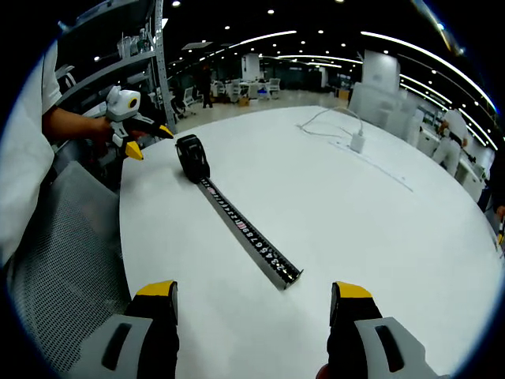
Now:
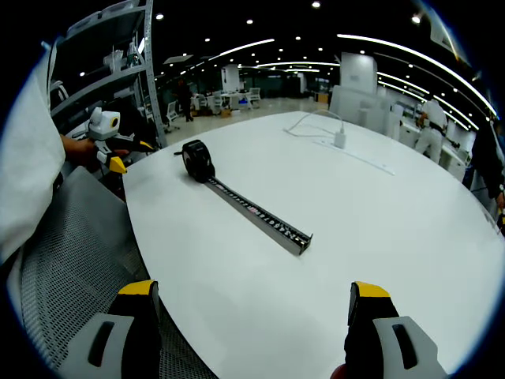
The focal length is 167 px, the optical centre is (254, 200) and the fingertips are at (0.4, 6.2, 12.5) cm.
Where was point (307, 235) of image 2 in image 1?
[298, 269]
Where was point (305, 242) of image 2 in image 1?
[294, 276]
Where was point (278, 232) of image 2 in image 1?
[264, 259]
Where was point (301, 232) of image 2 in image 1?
[291, 264]
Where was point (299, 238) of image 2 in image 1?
[287, 271]
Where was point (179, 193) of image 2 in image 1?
[170, 193]
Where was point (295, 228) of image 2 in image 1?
[285, 257]
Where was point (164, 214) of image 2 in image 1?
[153, 214]
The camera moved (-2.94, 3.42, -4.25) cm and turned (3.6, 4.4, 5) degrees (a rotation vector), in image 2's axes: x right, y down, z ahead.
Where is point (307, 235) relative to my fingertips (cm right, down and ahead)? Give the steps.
Same point in image 1: (298, 269)
Lens distortion: small
Corrected for the turn = (298, 269) rotated by (-3.6, -4.4, -5) degrees = (292, 277)
Shift in y = 277 - 235 = 42 px
Pixels from centre = 277 - 200 = 77 px
Depth = (focal length * move down - pixels from centre * move ahead) / shift = (167 * 3.42 - 77 * (-4.25)) / 42 = (571.14 - (-327.25)) / 42 = 898.39 / 42 = 21.4 cm
Right of the camera ~ 7.2 cm
Down from the camera ~ 4.8 cm
Offset = (right, down, depth) - fingertips = (7.2, 4.8, 21.4) - (0.4, 6.2, 12.5) = (6.8, -1.4, 8.9) cm
If I closed now, would that point be between the fingertips? no
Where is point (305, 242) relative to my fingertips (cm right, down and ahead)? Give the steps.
Same point in image 1: (294, 276)
Lens distortion: too large to triangulate
Depth ~ 20.5 cm
Right of the camera ~ 6.6 cm
Down from the camera ~ 5.4 cm
Offset = (right, down, depth) - fingertips = (6.6, 5.4, 20.5) - (0.4, 6.2, 12.5) = (6.2, -0.8, 8.0) cm
If I closed now, would that point be between the fingertips? no
